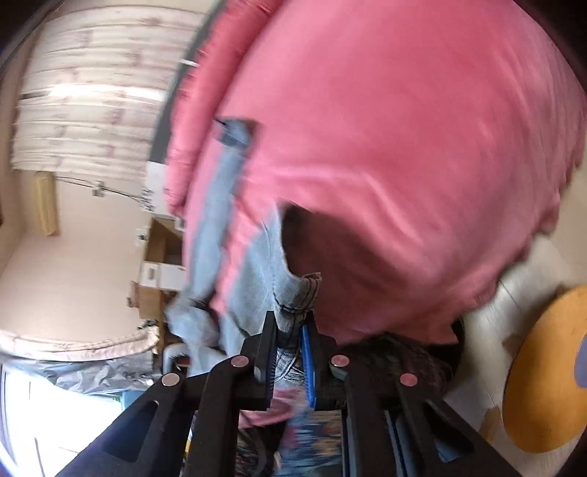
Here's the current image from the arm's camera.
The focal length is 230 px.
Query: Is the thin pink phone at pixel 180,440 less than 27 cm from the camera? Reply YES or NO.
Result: Not in this picture.
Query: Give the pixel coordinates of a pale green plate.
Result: Not visible.
